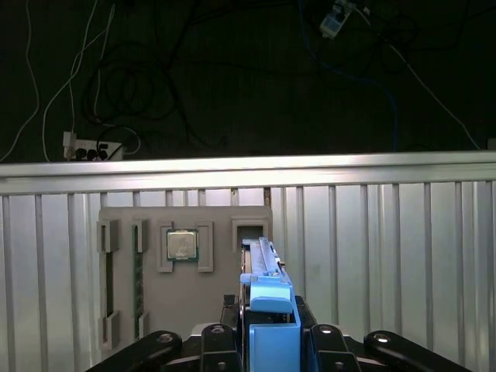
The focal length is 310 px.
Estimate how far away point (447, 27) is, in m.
1.20
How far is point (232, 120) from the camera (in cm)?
119.4
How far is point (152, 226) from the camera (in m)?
0.36
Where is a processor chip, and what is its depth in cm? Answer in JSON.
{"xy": [181, 240], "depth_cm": 35.2}
